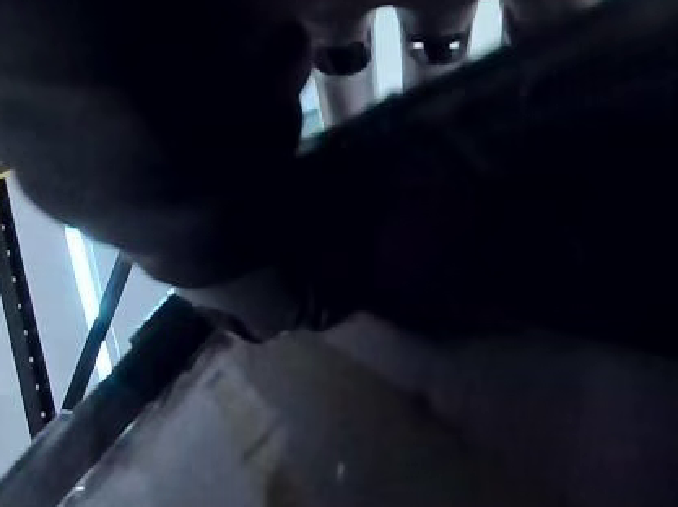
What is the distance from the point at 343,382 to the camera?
11.3cm

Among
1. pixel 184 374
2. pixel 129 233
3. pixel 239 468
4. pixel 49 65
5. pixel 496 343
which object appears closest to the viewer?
pixel 49 65

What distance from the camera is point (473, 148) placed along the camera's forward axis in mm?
79

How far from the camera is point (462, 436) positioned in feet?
0.296

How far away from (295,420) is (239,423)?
0.017m

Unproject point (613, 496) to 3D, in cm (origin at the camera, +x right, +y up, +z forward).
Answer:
(3.6, -3.2, 6.2)

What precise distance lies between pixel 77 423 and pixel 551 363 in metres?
0.152

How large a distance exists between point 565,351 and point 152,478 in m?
0.112

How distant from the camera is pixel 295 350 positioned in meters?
0.128

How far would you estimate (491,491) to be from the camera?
78 millimetres

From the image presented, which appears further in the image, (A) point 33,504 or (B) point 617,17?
(A) point 33,504

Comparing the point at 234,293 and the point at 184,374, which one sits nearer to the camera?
the point at 234,293

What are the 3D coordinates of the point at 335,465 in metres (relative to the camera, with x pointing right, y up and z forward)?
(-0.001, -0.043, 0.100)

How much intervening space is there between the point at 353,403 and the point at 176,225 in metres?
0.058

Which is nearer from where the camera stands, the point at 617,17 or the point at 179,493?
the point at 617,17

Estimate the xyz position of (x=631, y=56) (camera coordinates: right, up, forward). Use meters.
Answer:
(0.036, 0.024, 0.062)

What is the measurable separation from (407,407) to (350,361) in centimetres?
1.8

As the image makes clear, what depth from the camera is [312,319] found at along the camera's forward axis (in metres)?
0.102

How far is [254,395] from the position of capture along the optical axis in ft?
0.411

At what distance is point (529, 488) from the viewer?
0.241 ft

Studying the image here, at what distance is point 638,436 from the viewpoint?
6.4 cm

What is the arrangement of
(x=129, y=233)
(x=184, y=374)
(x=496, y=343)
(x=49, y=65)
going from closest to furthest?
1. (x=49, y=65)
2. (x=129, y=233)
3. (x=496, y=343)
4. (x=184, y=374)
